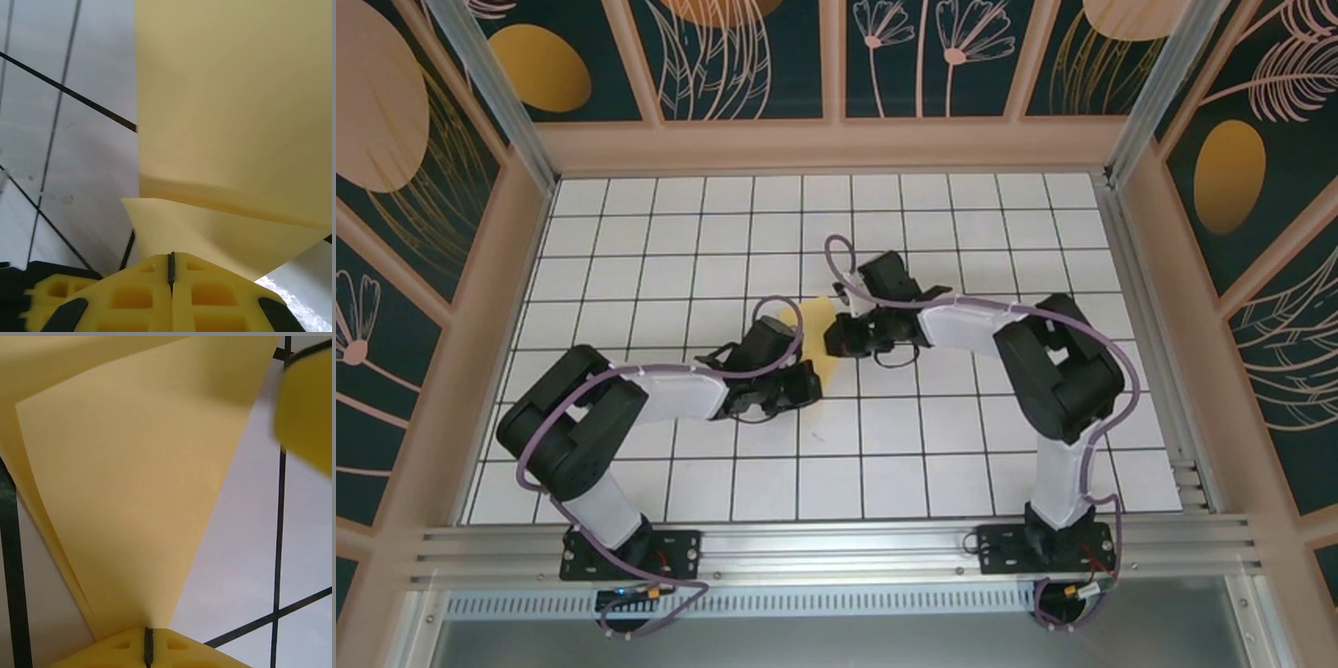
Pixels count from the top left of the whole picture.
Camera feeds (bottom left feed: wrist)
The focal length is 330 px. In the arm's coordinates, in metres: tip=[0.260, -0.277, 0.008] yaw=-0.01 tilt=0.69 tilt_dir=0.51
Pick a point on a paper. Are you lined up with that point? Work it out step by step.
Paper: pixel (120, 492)
Where the gripper would land if lowered vertically: (142, 640)
Error right in the image ~ -0.007 m
Error up in the image ~ 0.044 m
Image right, in the arm's axes = (cos(yaw), sin(yaw)) = (cos(-0.01), sin(-0.01)) = (1.000, -0.010)
Image up, in the arm's axes = (-sin(yaw), cos(yaw)) = (0.010, 1.000)
Move = error right * image right + error up * image up = -0.007 * (1.000, -0.010) + 0.044 * (0.010, 1.000) = (-0.007, 0.044) m
Goal = tip + move = (0.260, -0.277) + (-0.007, 0.044) = (0.253, -0.233) m
Distance to move = sqrt((-0.007)**2 + 0.044**2) = 0.045 m
Lined up (within 0.02 m)? 0.045 >= 0.02, so no
